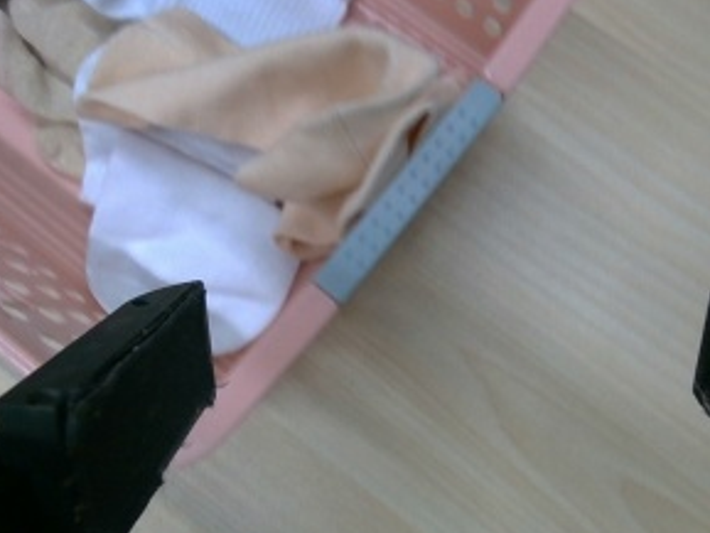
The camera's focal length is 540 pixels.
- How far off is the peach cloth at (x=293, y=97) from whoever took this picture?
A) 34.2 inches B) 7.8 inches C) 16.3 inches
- B
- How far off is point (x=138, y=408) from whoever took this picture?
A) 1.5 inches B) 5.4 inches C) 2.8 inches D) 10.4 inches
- C
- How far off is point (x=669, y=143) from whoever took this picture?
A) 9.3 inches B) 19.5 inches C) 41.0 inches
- A
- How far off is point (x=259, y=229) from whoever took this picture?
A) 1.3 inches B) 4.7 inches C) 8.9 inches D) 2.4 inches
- C
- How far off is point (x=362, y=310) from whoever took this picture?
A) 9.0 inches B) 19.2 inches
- A
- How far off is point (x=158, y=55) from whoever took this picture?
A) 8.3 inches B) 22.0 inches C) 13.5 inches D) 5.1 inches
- A
